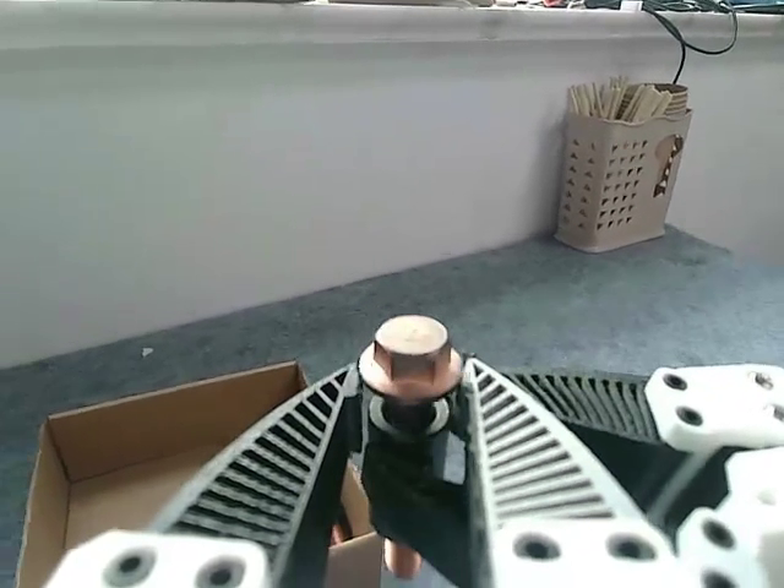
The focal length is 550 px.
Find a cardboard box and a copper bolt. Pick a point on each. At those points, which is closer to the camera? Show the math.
Cardboard box: pixel (113, 459), depth ≈ 35.0 cm
Copper bolt: pixel (412, 364), depth ≈ 11.0 cm
Compare the depths: 11.0 < 35.0
Answer: copper bolt
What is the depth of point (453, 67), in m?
0.543
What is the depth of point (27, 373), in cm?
44.5
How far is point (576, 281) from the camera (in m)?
0.605
